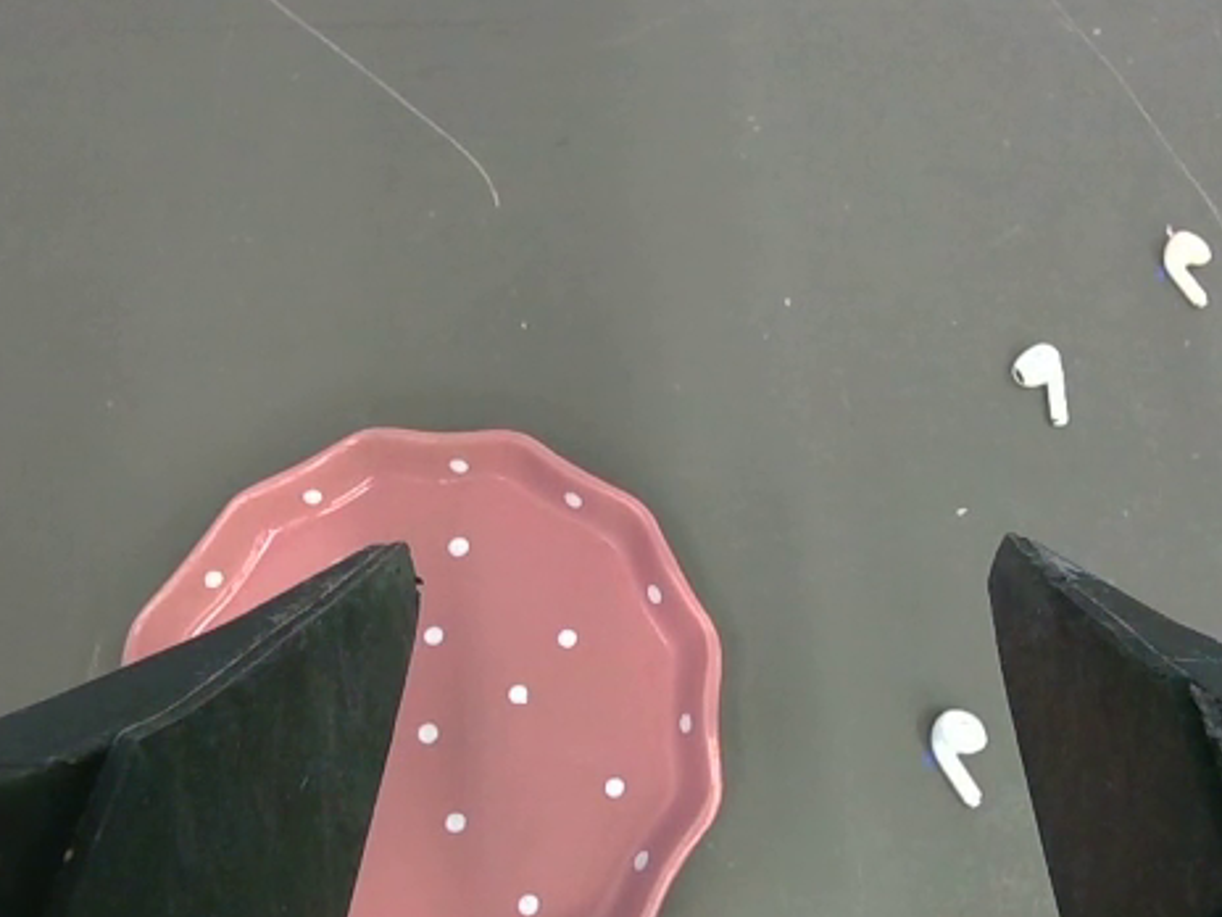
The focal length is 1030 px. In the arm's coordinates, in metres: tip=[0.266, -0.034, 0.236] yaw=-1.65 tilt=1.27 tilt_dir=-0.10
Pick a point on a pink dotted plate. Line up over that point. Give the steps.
Pink dotted plate: at (549, 802)
Going straight down, the gripper lands at: (671, 740)
Offset right in the picture ≈ -0.040 m
Offset up in the picture ≈ -0.020 m
Picture right, in the arm's axes = (cos(yaw), sin(yaw)) = (cos(-1.65), sin(-1.65)) = (-0.079, -0.997)
Picture up, in the arm's axes = (-sin(yaw), cos(yaw)) = (0.997, -0.079)
Move = offset right · picture right + offset up · picture up = -0.040 · (-0.079, -0.997) + (-0.020) · (0.997, -0.079) = (-0.017, 0.041) m
New position = tip + move = (0.266, -0.034) + (-0.017, 0.041) = (0.249, 0.007) m
Length of the move = √((-0.017)² + 0.041²) = 0.044 m
Lined up to begin with (within 0.02 m)? 0.044 ≥ 0.02, so no
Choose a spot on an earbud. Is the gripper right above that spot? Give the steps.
Earbud: at (1038, 367)
Going straight down, the gripper lands at: (671, 740)
Offset right in the picture ≈ 0.144 m
Offset up in the picture ≈ 0.143 m
Picture right, in the arm's axes = (cos(yaw), sin(yaw)) = (cos(-1.65), sin(-1.65)) = (-0.079, -0.997)
Picture up, in the arm's axes = (-sin(yaw), cos(yaw)) = (0.997, -0.079)
Move = offset right · picture right + offset up · picture up = 0.144 · (-0.079, -0.997) + 0.143 · (0.997, -0.079) = (0.131, -0.155) m
New position = tip + move = (0.266, -0.034) + (0.131, -0.155) = (0.397, -0.189) m
Length of the move = √(0.131² + (-0.155)²) = 0.203 m
Lined up (within 0.02 m)? 0.203 ≥ 0.02, so no
